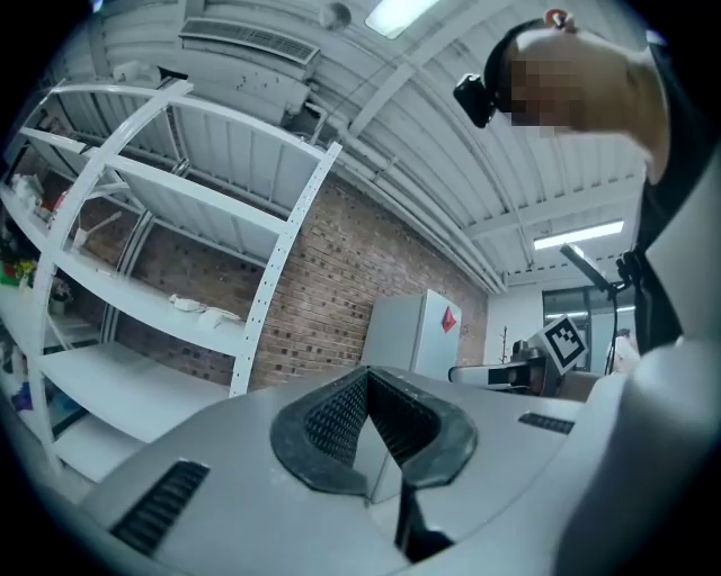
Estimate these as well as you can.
Question: Could you estimate how far the point at 472,197 is from the camera? Roughly is fine. Write numbers in words.
Answer: One hundred seventy centimetres

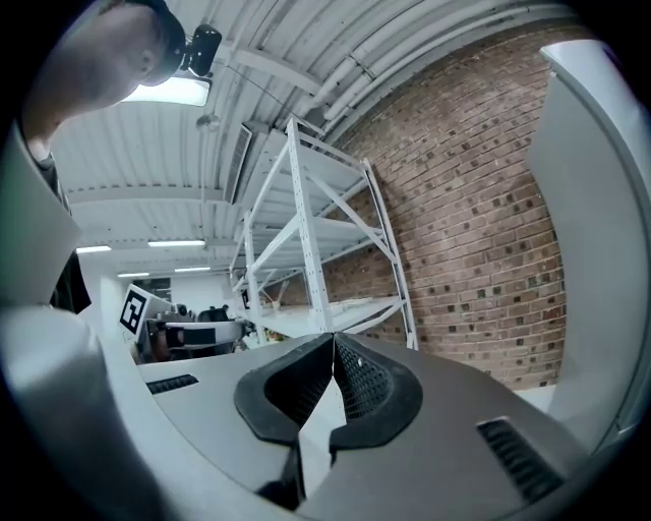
Question: Could you estimate how far the point at 390,281 is from the camera? Roughly is fine. Write numbers in words.
Answer: Ninety-nine centimetres

